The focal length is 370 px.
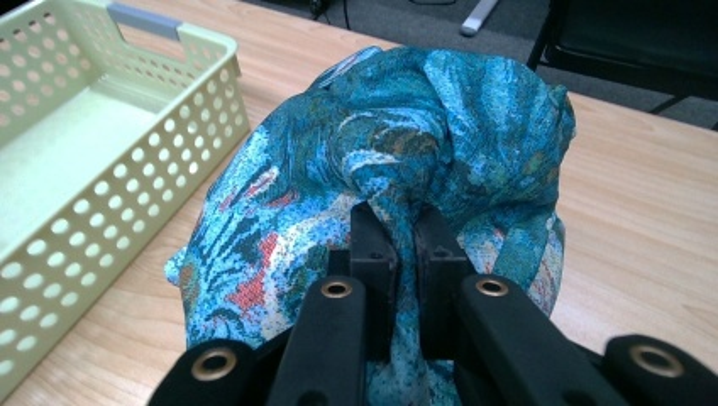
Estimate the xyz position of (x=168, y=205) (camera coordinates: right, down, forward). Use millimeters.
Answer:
(-146, 2, 282)

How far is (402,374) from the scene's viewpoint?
78 mm

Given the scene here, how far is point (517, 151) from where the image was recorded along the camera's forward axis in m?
0.107

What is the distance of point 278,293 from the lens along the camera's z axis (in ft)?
0.288

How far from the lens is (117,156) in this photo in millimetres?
219

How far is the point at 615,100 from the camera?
1.326 metres

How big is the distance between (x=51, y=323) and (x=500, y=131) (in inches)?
10.96

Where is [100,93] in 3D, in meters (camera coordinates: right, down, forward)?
(-0.264, -0.112, 0.375)

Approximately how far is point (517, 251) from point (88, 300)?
270 millimetres

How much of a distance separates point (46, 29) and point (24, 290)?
26.3 centimetres

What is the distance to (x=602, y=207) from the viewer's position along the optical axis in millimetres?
291

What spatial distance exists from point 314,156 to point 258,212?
22 mm

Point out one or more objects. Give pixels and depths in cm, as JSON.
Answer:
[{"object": "basket", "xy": [77, 210], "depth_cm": 21.0}, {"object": "blue patterned cloth", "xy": [398, 144], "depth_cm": 9.0}]

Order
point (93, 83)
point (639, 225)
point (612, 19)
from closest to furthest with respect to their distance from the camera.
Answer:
point (639, 225)
point (93, 83)
point (612, 19)

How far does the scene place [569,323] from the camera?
0.241 metres

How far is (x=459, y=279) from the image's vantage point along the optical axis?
0.076m

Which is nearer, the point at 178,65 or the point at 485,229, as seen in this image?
the point at 485,229

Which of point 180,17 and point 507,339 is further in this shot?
point 180,17
